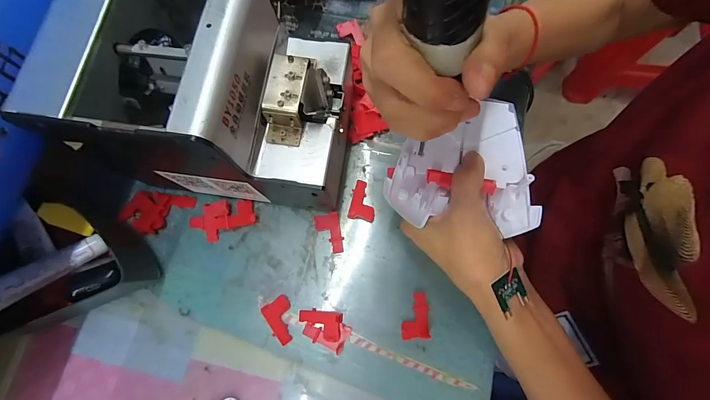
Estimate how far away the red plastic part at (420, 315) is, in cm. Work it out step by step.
Opposite edges: (414, 291), (418, 338)
True span ≈ 4.0 cm
Span in pixels = √((418 - 414)² + (338 - 291)²) = 47 px
Focal length ≈ 330 px
Distance = focal length · true span / span in pixels = 330 · 4.0 / 47 = 28.1 cm
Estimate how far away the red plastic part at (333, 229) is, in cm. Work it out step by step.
Opposite edges: (327, 213), (336, 253)
True span ≈ 3.8 cm
Span in pixels = √((336 - 327)² + (253 - 213)²) = 41 px
Distance = focal length · true span / span in pixels = 330 · 3.8 / 41 = 30.6 cm
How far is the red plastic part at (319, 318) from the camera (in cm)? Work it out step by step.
Opposite edges: (298, 320), (342, 320)
True span ≈ 3.7 cm
Span in pixels = 342 - 298 = 44 px
Distance = focal length · true span / span in pixels = 330 · 3.7 / 44 = 27.8 cm
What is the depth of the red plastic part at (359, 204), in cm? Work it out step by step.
Opposite edges: (361, 179), (353, 219)
True span ≈ 3.8 cm
Span in pixels = √((361 - 353)² + (219 - 179)²) = 41 px
Distance = focal length · true span / span in pixels = 330 · 3.8 / 41 = 30.6 cm
